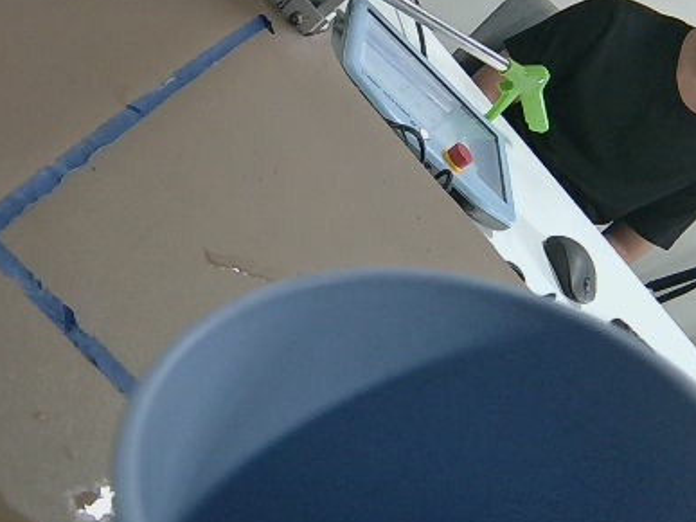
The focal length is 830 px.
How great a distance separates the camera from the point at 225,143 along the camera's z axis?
18.57 inches

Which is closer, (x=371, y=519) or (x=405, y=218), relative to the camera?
(x=371, y=519)

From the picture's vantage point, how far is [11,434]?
27.5 cm

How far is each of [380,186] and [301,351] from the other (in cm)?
47.4

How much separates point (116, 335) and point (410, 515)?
0.692ft

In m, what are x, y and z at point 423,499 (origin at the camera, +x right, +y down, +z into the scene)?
(0.013, 0.041, 0.149)

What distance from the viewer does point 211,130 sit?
0.467m

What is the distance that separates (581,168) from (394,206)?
103.3 cm

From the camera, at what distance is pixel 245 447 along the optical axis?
0.444 ft

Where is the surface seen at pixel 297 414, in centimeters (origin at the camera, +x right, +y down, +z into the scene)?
(-0.8, 2.5, 14.0)

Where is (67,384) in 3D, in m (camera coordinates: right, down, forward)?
(-0.102, 0.045, 0.303)

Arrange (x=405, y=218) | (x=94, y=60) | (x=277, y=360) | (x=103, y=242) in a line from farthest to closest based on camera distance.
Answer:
1. (x=405, y=218)
2. (x=94, y=60)
3. (x=103, y=242)
4. (x=277, y=360)

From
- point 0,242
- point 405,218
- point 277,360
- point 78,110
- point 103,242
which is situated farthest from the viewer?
point 405,218

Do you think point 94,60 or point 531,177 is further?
point 531,177

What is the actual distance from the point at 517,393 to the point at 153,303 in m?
0.246

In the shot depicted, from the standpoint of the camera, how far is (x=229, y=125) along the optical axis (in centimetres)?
48.6

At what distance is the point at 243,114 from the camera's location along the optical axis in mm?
506

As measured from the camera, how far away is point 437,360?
141mm

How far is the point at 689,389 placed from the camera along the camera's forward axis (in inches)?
5.05

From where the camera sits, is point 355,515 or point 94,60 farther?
point 94,60

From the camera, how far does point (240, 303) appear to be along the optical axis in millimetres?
125

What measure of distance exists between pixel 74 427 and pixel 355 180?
0.320 m

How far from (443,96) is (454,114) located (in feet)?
0.093
